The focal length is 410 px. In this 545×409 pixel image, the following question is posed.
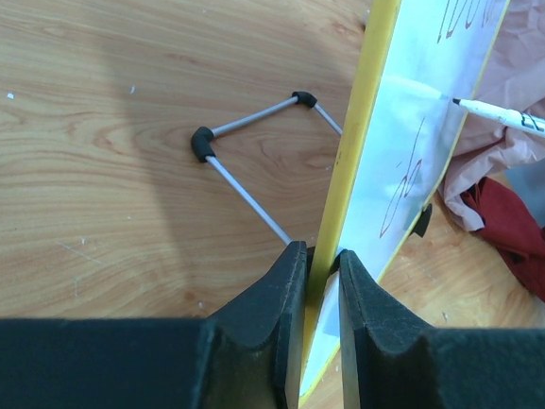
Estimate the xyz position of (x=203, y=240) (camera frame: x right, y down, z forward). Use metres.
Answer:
(-0.038, 0.020, 0.235)

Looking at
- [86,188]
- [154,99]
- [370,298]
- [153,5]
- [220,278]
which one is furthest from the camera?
[153,5]

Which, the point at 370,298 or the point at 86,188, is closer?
the point at 370,298

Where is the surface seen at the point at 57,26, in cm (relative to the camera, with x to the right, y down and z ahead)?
(-11.8, -9.9, 24.1)

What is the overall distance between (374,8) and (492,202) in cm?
48.0

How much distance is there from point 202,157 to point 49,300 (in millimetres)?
117

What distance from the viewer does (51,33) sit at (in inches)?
9.34

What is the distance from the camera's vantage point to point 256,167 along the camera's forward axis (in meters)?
0.29

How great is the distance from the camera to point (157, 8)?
0.30 metres

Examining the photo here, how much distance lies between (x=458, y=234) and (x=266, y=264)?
0.974 ft

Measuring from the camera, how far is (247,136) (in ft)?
0.98

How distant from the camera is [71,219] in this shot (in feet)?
0.65

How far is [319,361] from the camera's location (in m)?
0.18

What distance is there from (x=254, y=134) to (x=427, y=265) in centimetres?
20.7

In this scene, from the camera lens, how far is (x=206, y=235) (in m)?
0.24

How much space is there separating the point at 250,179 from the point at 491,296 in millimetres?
325

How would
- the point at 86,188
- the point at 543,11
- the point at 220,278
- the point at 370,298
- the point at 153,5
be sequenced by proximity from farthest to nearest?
the point at 543,11 > the point at 153,5 > the point at 220,278 > the point at 86,188 > the point at 370,298

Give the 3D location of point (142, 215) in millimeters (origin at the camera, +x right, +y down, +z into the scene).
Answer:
(-66, 6, 219)

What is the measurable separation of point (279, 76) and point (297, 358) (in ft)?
0.99

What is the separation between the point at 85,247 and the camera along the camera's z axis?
19.5 cm

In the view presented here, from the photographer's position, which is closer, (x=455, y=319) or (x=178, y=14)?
(x=178, y=14)

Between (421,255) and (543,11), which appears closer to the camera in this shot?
(421,255)

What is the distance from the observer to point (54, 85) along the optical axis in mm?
223
